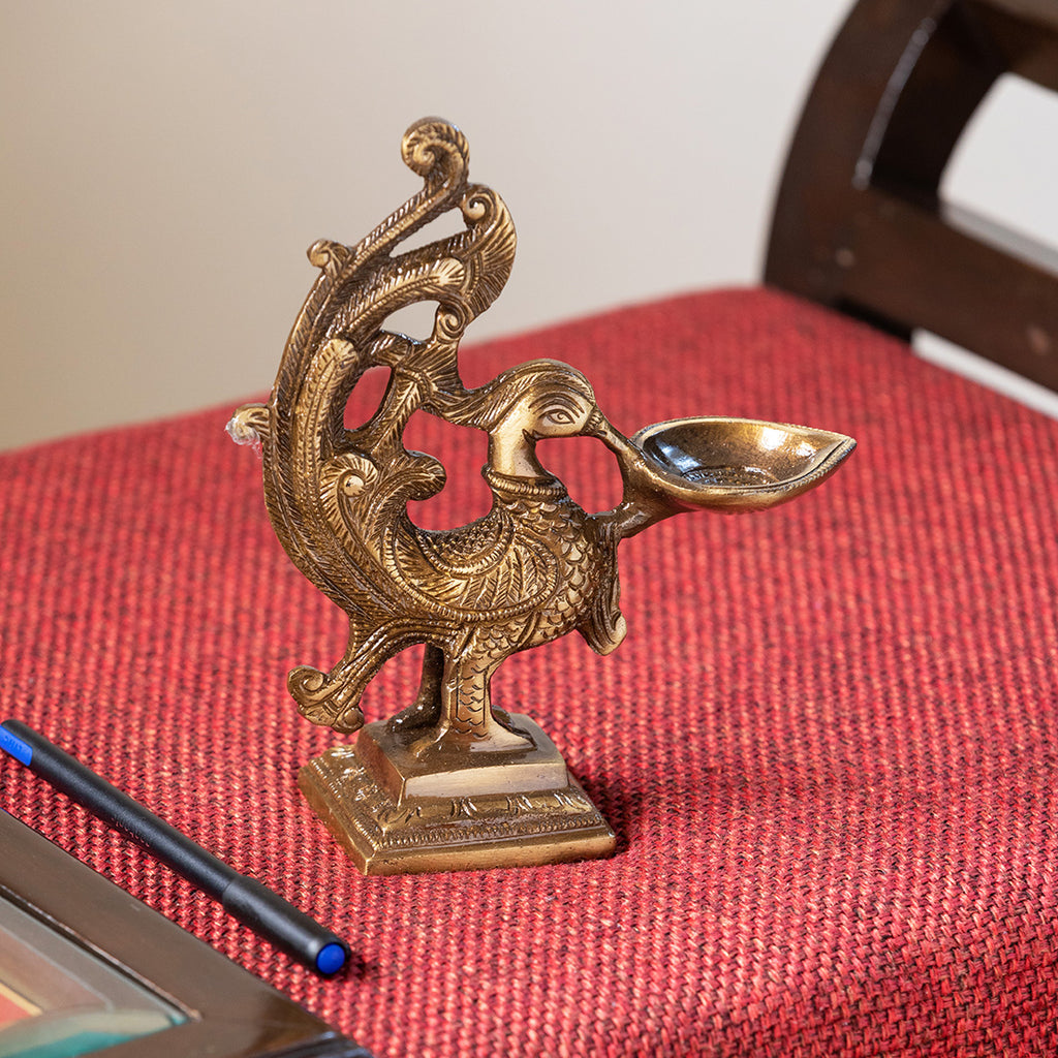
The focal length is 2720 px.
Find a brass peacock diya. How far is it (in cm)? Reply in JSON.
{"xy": [483, 563], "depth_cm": 74.9}
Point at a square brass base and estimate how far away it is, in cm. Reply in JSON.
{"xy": [453, 813], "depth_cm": 75.5}
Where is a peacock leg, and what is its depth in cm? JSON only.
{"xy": [475, 703], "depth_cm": 76.1}
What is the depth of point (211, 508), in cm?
99.9
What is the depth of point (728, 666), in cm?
89.1
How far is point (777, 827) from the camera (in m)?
0.782
